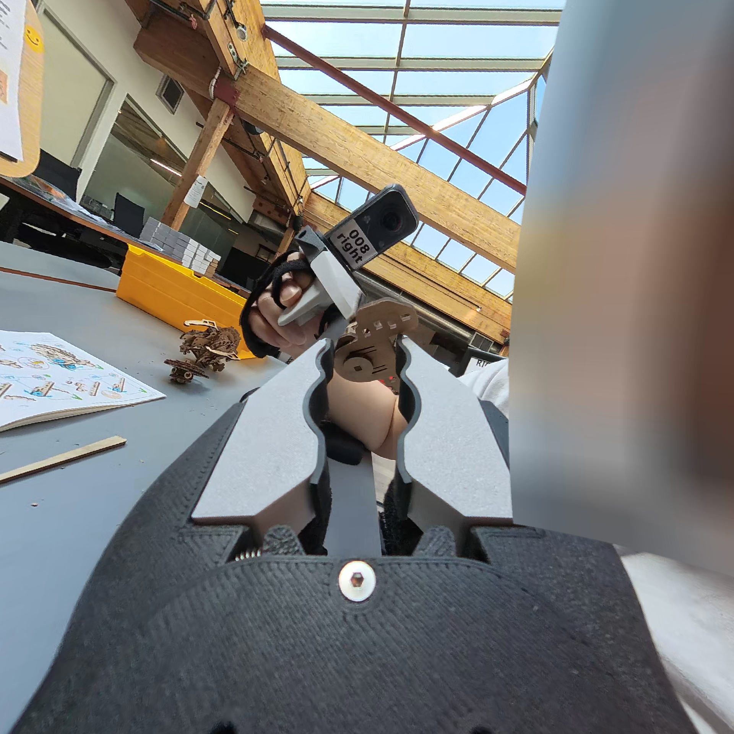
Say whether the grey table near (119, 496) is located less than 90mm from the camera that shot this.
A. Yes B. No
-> B. No
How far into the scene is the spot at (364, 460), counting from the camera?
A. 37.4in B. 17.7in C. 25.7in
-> B. 17.7in
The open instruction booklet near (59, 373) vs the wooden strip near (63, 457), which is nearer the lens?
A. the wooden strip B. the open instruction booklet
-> A. the wooden strip
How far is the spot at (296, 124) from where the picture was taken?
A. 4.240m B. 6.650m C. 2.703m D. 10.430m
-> A. 4.240m
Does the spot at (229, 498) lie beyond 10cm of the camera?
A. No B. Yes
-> A. No
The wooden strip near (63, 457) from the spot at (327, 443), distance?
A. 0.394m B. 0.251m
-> B. 0.251m
